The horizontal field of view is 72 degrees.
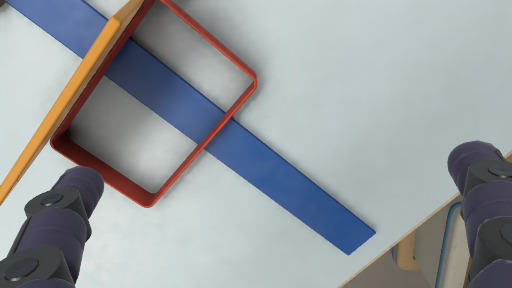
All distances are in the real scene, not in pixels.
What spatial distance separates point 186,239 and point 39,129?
26.8 cm

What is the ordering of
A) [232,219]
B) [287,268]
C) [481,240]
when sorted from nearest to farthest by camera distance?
[481,240], [232,219], [287,268]

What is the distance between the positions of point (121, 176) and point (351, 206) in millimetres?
283

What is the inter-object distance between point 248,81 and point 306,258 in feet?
0.833

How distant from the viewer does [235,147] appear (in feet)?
1.312

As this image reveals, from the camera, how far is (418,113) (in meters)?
0.391

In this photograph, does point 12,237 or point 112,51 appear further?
point 12,237

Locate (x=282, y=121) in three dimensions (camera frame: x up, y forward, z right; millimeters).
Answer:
(25, 394, 30)

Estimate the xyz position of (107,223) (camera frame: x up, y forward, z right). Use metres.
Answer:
(-0.102, 0.449, -0.190)

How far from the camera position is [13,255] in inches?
3.49

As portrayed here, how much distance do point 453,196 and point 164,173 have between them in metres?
0.365

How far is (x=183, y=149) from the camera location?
40.7 centimetres

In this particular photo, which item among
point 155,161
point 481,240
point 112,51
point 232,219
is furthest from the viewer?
point 232,219

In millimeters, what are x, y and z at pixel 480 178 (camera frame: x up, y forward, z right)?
(-10, 104, 67)

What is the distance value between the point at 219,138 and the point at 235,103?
1.81 inches

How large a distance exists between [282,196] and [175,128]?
0.151 m

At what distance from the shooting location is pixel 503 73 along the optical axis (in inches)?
14.69

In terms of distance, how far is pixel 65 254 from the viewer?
3.67 inches

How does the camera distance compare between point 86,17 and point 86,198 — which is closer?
point 86,198

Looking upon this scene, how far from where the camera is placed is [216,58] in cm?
36.5

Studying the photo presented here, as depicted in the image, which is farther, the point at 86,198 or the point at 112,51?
the point at 112,51

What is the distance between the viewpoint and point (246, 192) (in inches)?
16.98

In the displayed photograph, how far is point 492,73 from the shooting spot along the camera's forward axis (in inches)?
14.69
